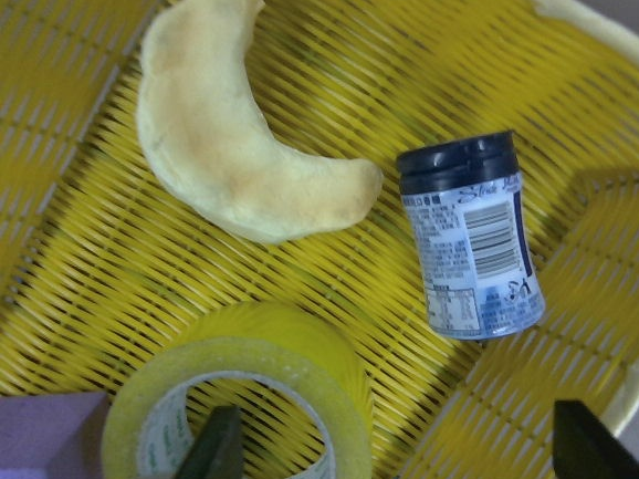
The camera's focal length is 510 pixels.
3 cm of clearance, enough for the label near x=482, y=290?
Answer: No.
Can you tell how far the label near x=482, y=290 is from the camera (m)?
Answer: Around 0.197 m.
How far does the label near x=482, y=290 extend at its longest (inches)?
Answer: It's 2.3 in long.
